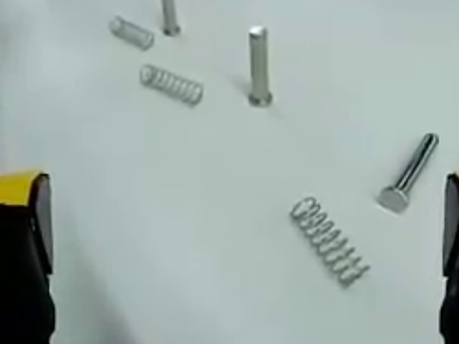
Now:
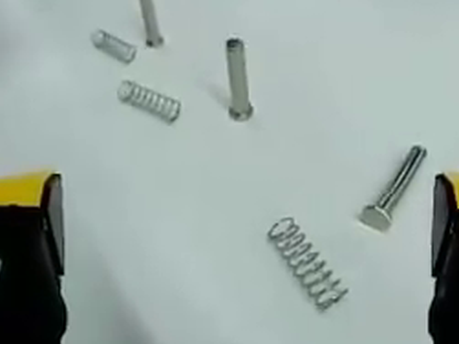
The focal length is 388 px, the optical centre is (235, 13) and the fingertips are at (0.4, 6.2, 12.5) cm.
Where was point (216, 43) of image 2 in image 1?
[238, 32]
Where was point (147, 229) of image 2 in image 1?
[169, 208]
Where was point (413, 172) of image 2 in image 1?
[428, 156]
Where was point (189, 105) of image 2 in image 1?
[210, 89]
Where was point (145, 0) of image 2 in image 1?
out of view
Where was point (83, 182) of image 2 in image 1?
[99, 164]
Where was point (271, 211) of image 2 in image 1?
[293, 192]
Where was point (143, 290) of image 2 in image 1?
[165, 268]
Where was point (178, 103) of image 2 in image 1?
[200, 86]
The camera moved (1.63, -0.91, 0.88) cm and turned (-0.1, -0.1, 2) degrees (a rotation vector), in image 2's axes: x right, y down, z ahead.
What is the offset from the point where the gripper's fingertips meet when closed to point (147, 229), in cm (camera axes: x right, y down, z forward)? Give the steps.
Same point in image 1: (169, 208)
Lens distortion: too large to triangulate
Depth by eye ≈ 18.4 cm
Right of the camera ≈ -4.8 cm
Down from the camera ≈ 11.8 cm
From the fingertips = (right, down, depth) - fingertips = (-4.8, 11.8, 18.4) - (0.4, 6.2, 12.5) = (-5.2, 5.6, 5.9) cm
Is that point where the fingertips would close? no
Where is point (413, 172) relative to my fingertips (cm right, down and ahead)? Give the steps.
Same point in image 1: (428, 156)
Lens distortion: too large to triangulate
Depth by eye ≈ 19.3 cm
Right of the camera ≈ 10.3 cm
Down from the camera ≈ 9.2 cm
From the fingertips = (right, down, depth) - fingertips = (10.3, 9.2, 19.3) - (0.4, 6.2, 12.5) = (9.9, 3.0, 6.8) cm
Is that point where the fingertips would close? no
